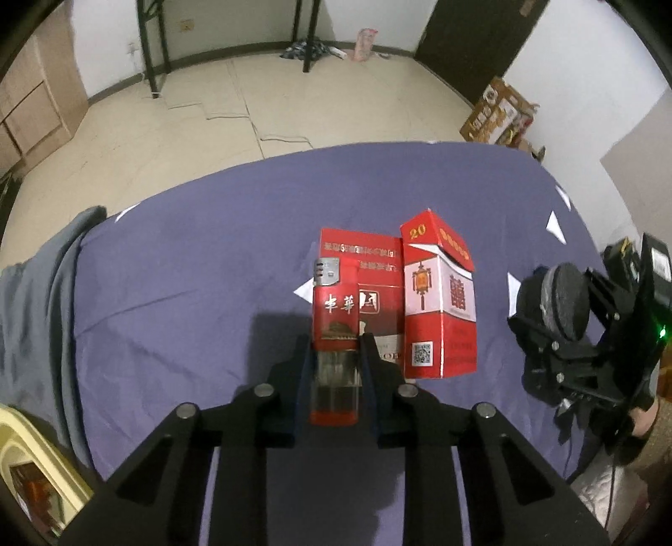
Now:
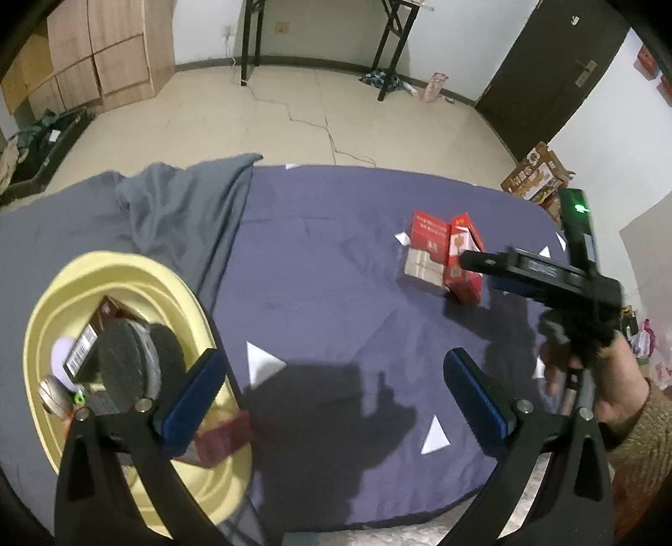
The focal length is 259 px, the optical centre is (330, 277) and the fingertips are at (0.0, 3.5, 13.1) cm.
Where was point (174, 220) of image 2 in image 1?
[21, 351]
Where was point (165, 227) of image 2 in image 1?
[18, 364]
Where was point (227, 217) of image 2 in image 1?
[58, 333]
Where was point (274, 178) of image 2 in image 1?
[98, 245]
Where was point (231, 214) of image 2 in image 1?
[61, 326]
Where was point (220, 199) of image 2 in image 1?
[46, 307]
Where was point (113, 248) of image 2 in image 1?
out of view
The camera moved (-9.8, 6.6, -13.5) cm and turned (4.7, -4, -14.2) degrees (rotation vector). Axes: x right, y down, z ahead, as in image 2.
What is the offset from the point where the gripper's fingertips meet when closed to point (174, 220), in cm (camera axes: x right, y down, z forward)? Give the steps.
In image 1: (21, 351)
Lens distortion: too large to triangulate
Depth by eye ≈ 24.1 cm
Right of the camera ≈ -17.1 cm
Down from the camera ≈ -6.2 cm
Offset = (right, down, depth) - fingertips = (-17.1, -6.2, 24.1) - (0.0, 3.5, 13.1) = (-17.1, -9.7, 11.0) cm
Would the fingertips close on that exact spot? no
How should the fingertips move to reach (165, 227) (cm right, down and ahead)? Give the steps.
In image 1: (18, 364)
Lens distortion: too large to triangulate
Depth by eye ≈ 23.6 cm
Right of the camera ≈ -18.0 cm
Down from the camera ≈ -5.4 cm
Offset = (right, down, depth) - fingertips = (-18.0, -5.4, 23.6) - (0.0, 3.5, 13.1) = (-18.0, -8.9, 10.5) cm
Would the fingertips close on that exact spot? no
